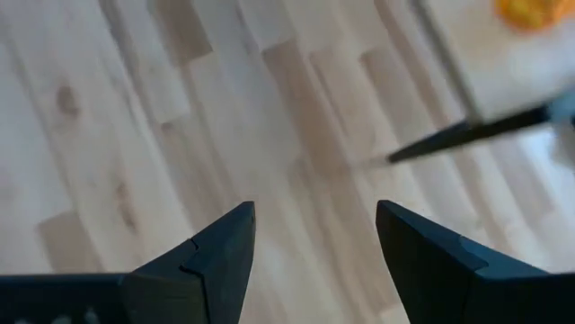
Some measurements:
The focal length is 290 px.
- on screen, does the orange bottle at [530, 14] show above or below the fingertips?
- In the picture, the orange bottle at [530, 14] is above the fingertips.
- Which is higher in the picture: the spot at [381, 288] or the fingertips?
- The fingertips are higher in the picture.
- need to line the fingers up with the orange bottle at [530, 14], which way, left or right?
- Looks like right.
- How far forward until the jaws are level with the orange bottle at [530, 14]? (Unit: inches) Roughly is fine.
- 3 inches forward.
